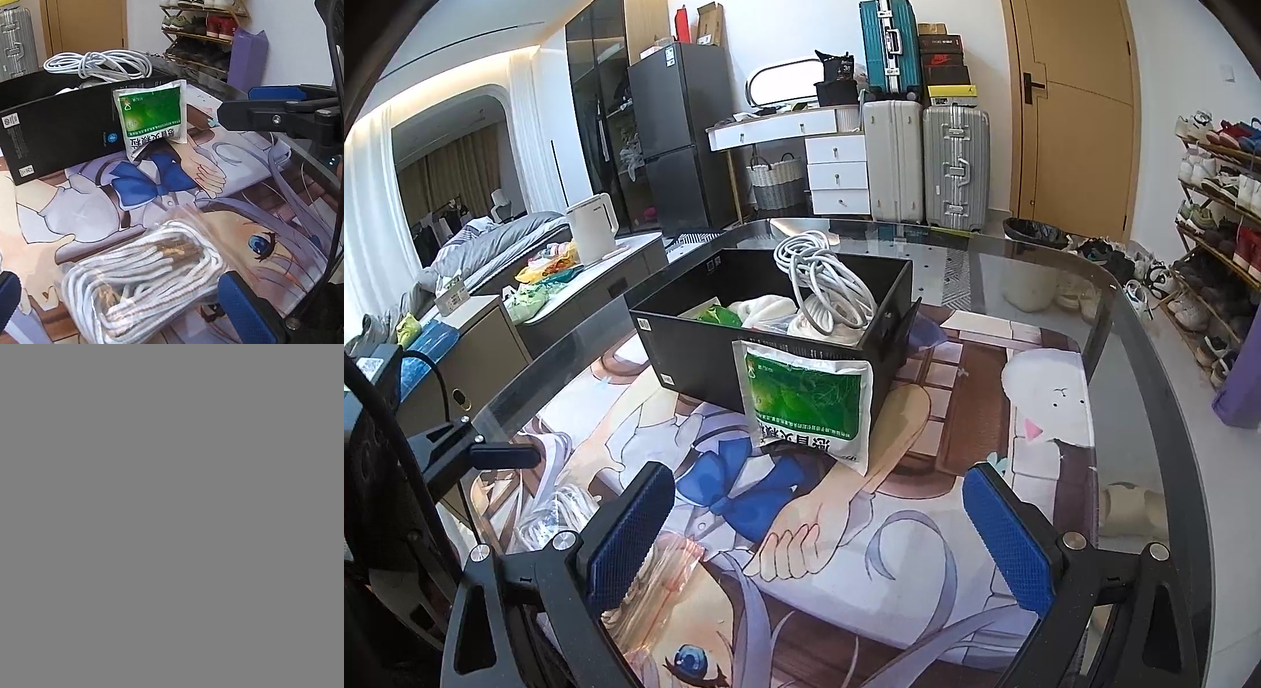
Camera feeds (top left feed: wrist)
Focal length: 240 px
Prompt: How far away from the viewer does the black open box located at <51, 133> sit?
[A] 83 mm
[B] 178 mm
Response: B

Prompt: How far away from the viewer does the spot at pixel <212, 67> sit?
[A] 1544 mm
[B] 1028 mm
Response: A

Prompt: How far away from the viewer does the spot at pixel <184, 27> sit?
[A] 4738 mm
[B] 1552 mm
[C] 3266 mm
[D] 2251 mm
Response: B

Prompt: How far away from the viewer does the spot at pixel <285, 241> sit?
[A] 172 mm
[B] 97 mm
Response: A

Prompt: How far away from the viewer does the spot at pixel <249, 157> sit?
[A] 676 mm
[B] 160 mm
[C] 418 mm
[D] 259 mm
Response: D

Prompt: How far away from the viewer does the spot at pixel <85, 229> sit?
[A] 156 mm
[B] 300 mm
Response: A

